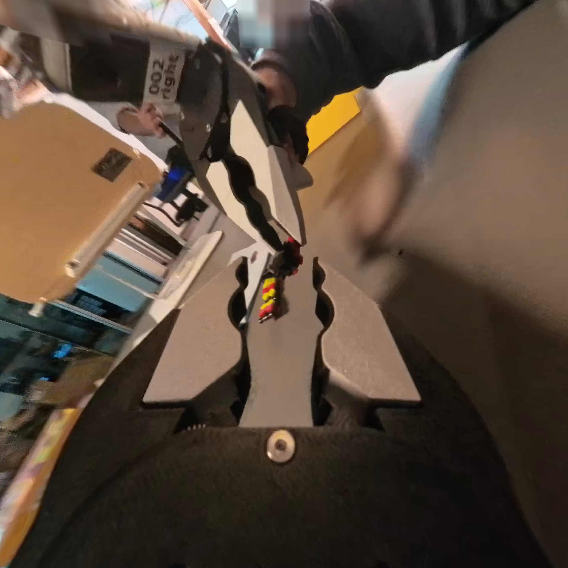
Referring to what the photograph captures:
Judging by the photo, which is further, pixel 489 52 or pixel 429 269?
pixel 489 52

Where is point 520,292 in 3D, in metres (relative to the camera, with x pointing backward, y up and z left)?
(-0.112, -0.004, -0.111)

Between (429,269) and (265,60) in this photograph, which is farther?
(265,60)

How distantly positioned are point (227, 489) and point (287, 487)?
0.036ft

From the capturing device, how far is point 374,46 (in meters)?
0.222

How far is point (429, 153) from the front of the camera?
0.204 metres

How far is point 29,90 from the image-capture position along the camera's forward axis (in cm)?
326.9

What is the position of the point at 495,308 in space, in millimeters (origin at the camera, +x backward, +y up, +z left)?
(-115, -12, -102)

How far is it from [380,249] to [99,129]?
593 mm

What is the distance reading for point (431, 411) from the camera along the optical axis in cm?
6.1

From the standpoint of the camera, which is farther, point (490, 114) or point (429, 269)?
point (490, 114)

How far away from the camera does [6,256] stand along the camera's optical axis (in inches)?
14.39

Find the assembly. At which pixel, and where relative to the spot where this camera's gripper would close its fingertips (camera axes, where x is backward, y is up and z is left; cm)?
[290, 255], offset (-0.5, 0.4, -0.4)

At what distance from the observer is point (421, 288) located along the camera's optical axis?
0.479 ft

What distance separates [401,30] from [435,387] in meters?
0.303

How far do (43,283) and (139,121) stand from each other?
1363mm

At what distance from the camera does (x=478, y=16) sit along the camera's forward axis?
21.6 cm

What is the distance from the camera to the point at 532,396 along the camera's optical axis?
0.093m
